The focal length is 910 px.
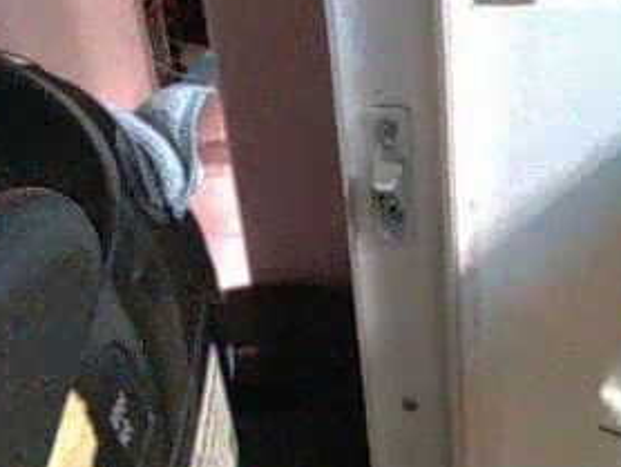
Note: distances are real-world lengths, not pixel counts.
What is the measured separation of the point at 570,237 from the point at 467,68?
0.09 metres

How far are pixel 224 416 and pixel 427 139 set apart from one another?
5.23 inches

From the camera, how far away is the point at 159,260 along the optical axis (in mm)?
262

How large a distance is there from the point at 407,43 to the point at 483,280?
0.381 ft

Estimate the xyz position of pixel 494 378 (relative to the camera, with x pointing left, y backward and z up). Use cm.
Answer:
(-8.4, -42.0, -6.7)

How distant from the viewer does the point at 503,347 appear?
1.342ft

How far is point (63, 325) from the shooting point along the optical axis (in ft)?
0.31

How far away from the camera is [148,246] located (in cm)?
25.9

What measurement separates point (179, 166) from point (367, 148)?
0.306 feet

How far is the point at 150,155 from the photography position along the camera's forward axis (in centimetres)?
28.7

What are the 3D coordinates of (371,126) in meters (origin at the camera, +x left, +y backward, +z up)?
(-0.024, -0.350, 0.042)

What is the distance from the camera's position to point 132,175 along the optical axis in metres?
0.27

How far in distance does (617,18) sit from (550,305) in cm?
13.0

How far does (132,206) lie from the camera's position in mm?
261

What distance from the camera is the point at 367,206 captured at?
37.1cm

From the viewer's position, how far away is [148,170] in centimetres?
28.3

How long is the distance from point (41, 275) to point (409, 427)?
1.231ft

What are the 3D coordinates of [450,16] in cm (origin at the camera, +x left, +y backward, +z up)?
(-5.1, -32.7, 8.0)
